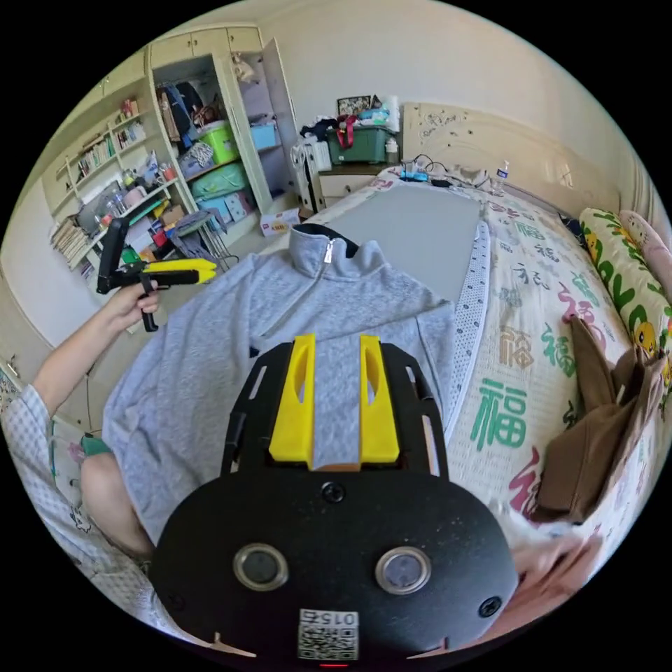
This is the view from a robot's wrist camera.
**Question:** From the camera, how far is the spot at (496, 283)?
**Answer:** Approximately 498 mm.

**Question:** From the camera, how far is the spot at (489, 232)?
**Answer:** Approximately 702 mm.

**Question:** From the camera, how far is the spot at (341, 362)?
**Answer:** Approximately 393 mm.

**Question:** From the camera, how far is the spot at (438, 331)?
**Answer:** Approximately 399 mm.

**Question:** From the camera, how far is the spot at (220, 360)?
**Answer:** Approximately 419 mm.

